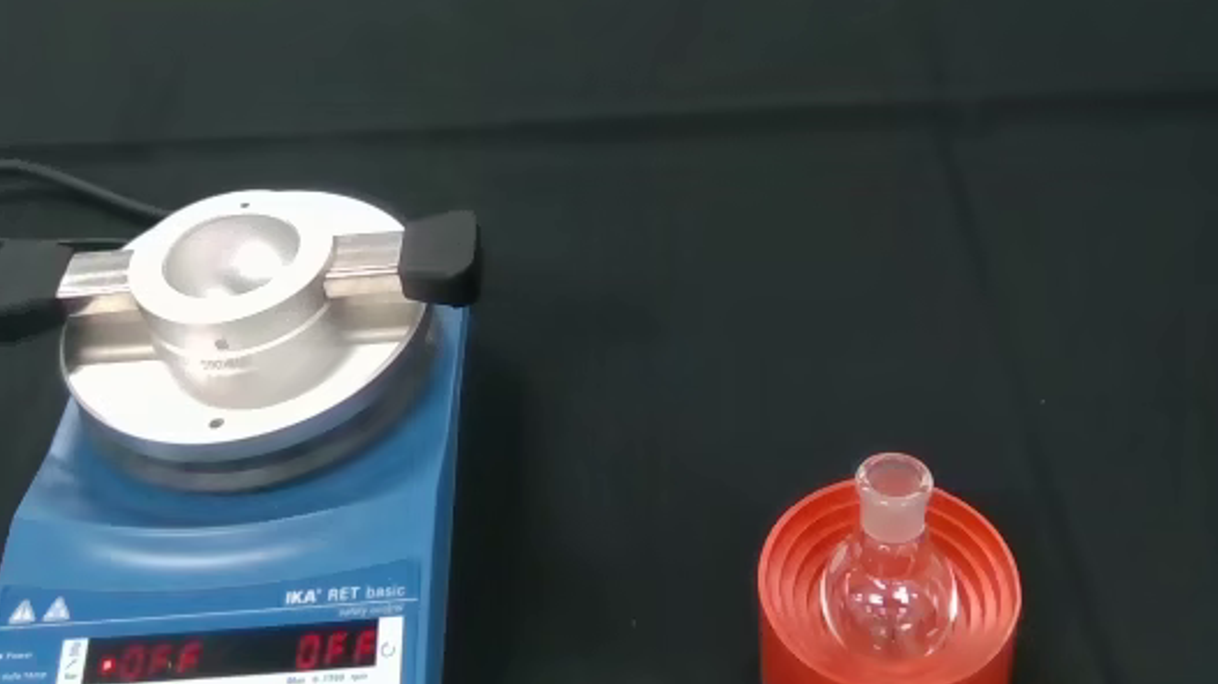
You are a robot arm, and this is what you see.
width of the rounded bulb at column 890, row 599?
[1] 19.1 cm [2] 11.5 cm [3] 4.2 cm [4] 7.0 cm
3
